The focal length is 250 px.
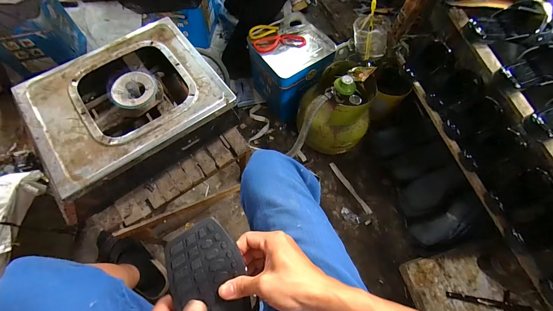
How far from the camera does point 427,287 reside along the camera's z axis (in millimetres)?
749

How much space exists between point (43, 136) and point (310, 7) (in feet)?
4.137

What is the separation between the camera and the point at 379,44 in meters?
0.726

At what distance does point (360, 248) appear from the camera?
84.1 centimetres

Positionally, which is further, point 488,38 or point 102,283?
point 488,38

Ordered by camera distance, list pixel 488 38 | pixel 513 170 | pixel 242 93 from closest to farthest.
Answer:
pixel 488 38 < pixel 513 170 < pixel 242 93

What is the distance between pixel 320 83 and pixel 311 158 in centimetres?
29.3

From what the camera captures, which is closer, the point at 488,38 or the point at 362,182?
the point at 488,38

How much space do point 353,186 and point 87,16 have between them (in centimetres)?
146.3

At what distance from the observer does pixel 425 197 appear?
0.837 metres

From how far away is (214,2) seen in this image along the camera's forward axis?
1222 millimetres

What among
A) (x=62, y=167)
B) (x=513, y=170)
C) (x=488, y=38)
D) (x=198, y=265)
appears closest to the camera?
(x=198, y=265)

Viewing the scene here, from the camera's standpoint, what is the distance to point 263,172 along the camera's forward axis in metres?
0.408

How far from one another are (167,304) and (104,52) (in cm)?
50.5

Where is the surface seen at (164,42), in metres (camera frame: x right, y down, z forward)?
(-0.242, -0.245, 0.539)

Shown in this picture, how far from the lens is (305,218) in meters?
0.374

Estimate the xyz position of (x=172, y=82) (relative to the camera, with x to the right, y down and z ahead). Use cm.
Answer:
(-27.4, -19.4, 66.1)

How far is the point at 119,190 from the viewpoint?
0.480m

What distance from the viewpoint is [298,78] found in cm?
84.5

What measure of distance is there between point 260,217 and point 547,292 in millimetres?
614

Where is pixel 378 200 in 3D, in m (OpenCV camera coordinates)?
(0.372, 0.165, 0.912)

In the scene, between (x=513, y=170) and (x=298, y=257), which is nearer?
(x=298, y=257)

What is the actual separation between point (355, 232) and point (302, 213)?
563 millimetres
